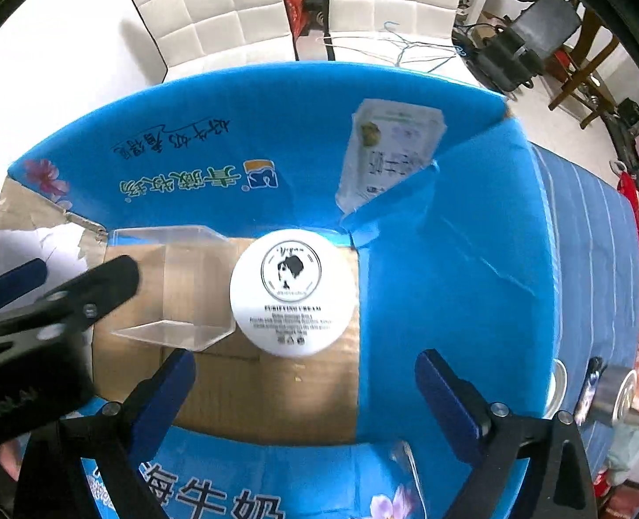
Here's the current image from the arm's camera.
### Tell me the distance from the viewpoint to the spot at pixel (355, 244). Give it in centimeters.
17.4

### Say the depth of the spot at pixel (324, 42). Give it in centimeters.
59.9

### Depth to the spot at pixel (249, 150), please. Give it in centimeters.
11.9

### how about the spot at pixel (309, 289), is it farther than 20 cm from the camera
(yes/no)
No

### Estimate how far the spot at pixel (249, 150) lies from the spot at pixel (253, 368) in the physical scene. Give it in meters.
0.140

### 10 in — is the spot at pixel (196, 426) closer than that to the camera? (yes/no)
Yes

